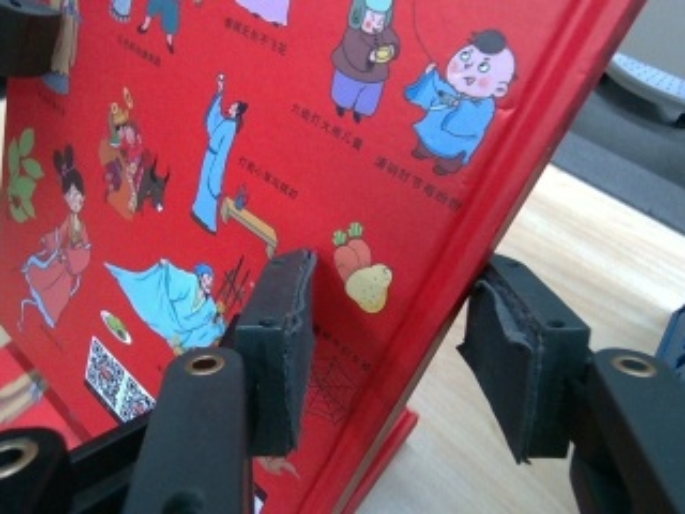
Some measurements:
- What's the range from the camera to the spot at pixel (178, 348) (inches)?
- Approximately 5.3 in.
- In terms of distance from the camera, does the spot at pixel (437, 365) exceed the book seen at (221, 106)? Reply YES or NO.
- YES.
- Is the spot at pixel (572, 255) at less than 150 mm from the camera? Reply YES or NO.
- NO.
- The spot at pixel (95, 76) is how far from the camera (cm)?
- Approximately 14.1 cm.
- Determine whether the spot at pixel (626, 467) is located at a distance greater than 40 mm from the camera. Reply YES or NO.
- YES.
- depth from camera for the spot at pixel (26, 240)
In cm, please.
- Approximately 18.0 cm.
